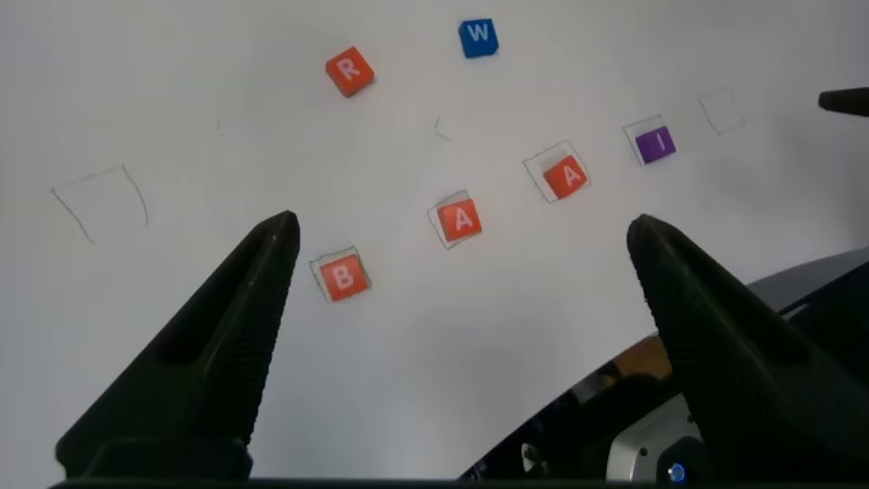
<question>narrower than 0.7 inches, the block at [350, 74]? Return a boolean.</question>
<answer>false</answer>
